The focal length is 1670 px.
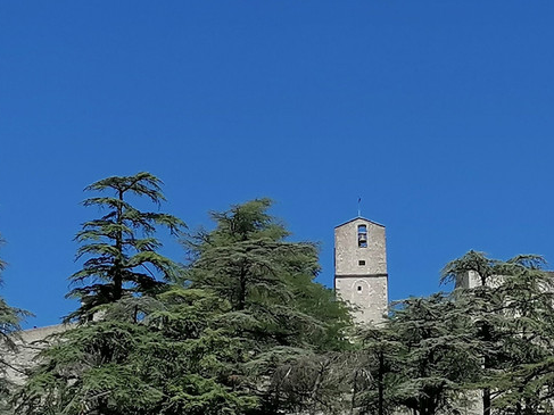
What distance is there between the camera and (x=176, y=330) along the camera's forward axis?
173ft

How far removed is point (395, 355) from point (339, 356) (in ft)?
6.06

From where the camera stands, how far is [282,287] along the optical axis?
6023 cm

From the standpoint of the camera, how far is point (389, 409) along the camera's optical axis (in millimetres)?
54919

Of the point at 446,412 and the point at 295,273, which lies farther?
the point at 295,273

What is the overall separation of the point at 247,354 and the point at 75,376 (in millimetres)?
6262

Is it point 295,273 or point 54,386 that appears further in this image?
point 295,273

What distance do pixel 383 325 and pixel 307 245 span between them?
436 inches

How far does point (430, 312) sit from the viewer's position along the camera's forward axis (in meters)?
55.4

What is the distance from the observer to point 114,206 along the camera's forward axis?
2194 inches

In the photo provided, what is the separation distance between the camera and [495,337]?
56394 millimetres

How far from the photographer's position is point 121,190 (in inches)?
2210

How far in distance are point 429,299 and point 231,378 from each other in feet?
25.5

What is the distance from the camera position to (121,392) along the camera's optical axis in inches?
1918

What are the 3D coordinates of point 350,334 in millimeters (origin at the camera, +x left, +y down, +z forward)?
(-2896, 5005, 65475)

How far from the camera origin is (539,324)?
56.1 metres

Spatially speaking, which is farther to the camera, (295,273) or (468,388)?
(295,273)

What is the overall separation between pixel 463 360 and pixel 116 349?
11.5 meters

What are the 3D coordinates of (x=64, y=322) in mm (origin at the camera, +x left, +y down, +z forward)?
(7033, 3820, 55994)

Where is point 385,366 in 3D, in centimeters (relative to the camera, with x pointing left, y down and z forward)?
(-356, 527, 5500)

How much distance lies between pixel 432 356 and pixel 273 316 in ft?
20.1
